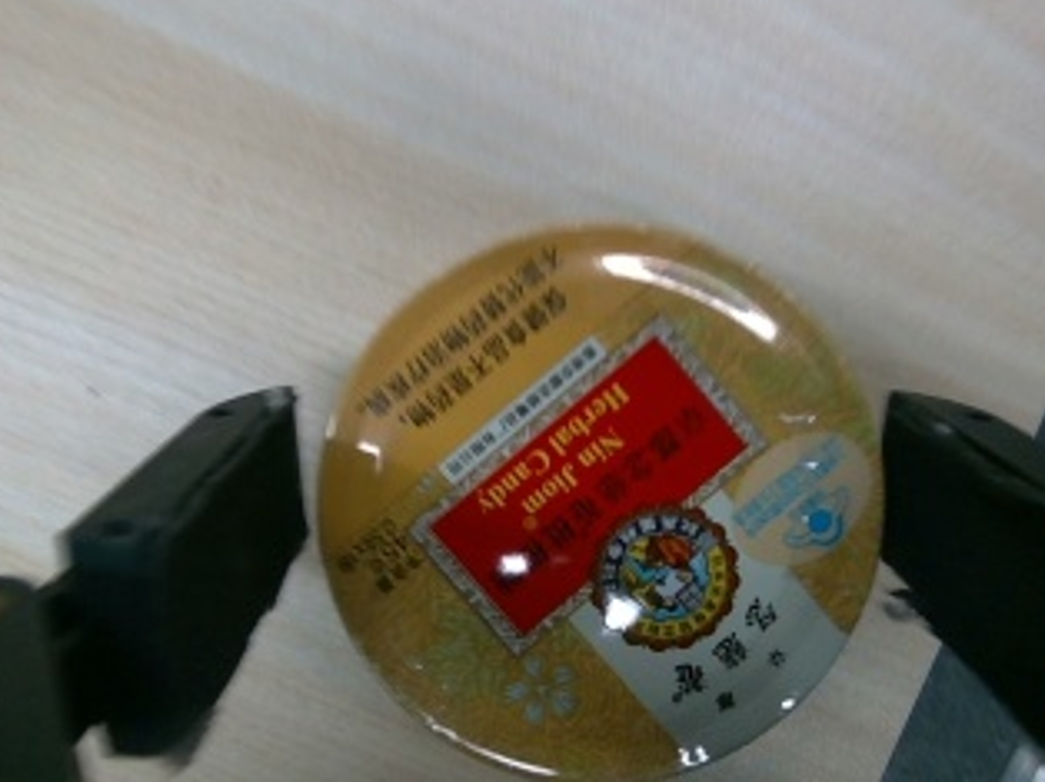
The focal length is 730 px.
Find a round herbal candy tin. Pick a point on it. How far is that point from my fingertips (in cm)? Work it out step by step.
Where the fingertips would meet: at (578, 424), depth ~ 11.2 cm
Round herbal candy tin: at (597, 530), depth ~ 7.7 cm
Forward = object depth - fingertip depth = 7.7 - 11.2 = -3.5 cm
Right of the fingertips ~ -0.1 cm
Down from the fingertips ~ 0.9 cm
Total distance = sqrt(forward**2 + right**2 + down**2) = sqrt((-3.5)**2 + (-0.1)**2 + 0.9**2) = 3.6 cm
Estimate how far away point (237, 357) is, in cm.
11.0
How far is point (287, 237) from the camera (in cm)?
11.0
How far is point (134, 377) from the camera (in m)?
0.110
